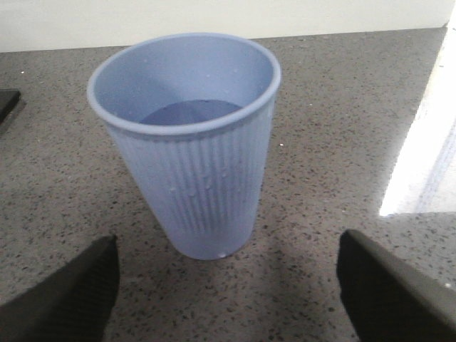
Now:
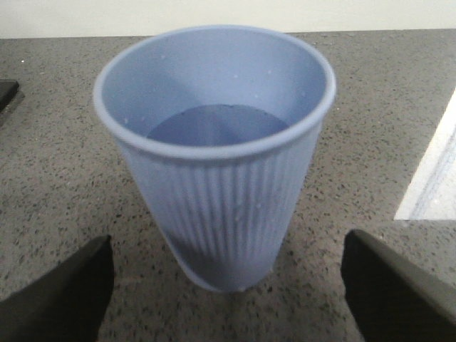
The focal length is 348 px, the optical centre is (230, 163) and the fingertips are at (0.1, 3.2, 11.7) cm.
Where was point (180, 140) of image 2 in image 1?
[157, 123]
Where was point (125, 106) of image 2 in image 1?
[115, 102]
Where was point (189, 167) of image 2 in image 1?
[164, 142]
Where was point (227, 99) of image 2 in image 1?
[203, 95]
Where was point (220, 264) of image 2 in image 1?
[200, 231]
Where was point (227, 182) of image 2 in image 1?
[195, 154]
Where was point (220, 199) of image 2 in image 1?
[191, 170]
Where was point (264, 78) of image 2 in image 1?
[231, 76]
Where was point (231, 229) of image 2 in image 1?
[204, 197]
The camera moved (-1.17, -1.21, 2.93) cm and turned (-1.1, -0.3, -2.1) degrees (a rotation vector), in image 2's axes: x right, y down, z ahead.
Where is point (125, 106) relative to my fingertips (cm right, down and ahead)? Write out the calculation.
Same point in image 1: (115, 102)
Lens distortion: small
With the camera's turn undone = (115, 102) rotated by (1.1, 0.3, 2.1) degrees = (119, 91)
Shift in y = 91 - 106 = -15 px
Pixels from centre = 91 - 163 = -72 px
Depth = (focal length * move down - pixels from centre * move ahead) / shift = (348 * (-1.21) - (-72) * 2.93) / (-15) = (-421.08 - (-210.96)) / (-15) = -210.12 / (-15) = 14.0 cm
Right of the camera = (x - centre x) * depth / focal length = (125 - 230) * 14.0 / 348 = -4.2 cm
Down from the camera = (y - centre y) * depth / focal length = (106 - 163) * 14.0 / 348 = -2.3 cm
From the fingertips = (right, down, depth) - fingertips = (-4.2, -2.3, 14.0) - (0.1, 3.2, 11.7) = (-4.3, -5.5, 2.3) cm
Between the fingers? no
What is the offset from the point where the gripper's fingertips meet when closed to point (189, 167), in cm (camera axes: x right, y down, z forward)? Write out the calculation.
Same point in image 1: (164, 142)
Lens distortion: small
With the camera's turn undone = (164, 142) rotated by (1.1, 0.3, 2.1) degrees = (167, 133)
Shift in y = 133 - 167 = -34 px
Pixels from centre = 133 - 163 = -30 px
Depth = (focal length * move down - pixels from centre * move ahead) / shift = (348 * (-1.21) - (-30) * 2.93) / (-34) = (-421.08 - (-87.9)) / (-34) = -333.18 / (-34) = 9.8 cm
Right of the camera = (x - centre x) * depth / focal length = (189 - 230) * 9.8 / 348 = -1.2 cm
Down from the camera = (y - centre y) * depth / focal length = (167 - 163) * 9.8 / 348 = 0.1 cm
From the fingertips = (right, down, depth) - fingertips = (-1.2, 0.1, 9.8) - (0.1, 3.2, 11.7) = (-1.3, -3.1, -1.9) cm
Between the fingers? no
